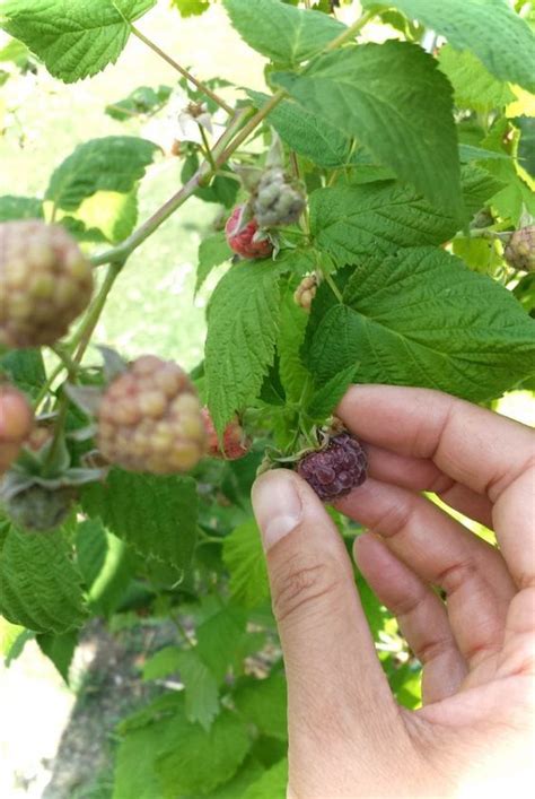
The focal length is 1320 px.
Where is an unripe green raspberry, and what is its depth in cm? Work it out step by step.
Location: (151, 419)
Endpoints: (140, 357), (163, 474)
Apparent span = √((163 - 140)² + (474 - 357)²) = 119 px
Physical span ≈ 1.4 cm
Depth = focal length · physical span / apparent span = 1320 · 1.4 / 119 = 15.5 cm
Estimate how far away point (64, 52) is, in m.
0.23
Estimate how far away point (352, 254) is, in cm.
22.2
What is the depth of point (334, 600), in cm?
22.0
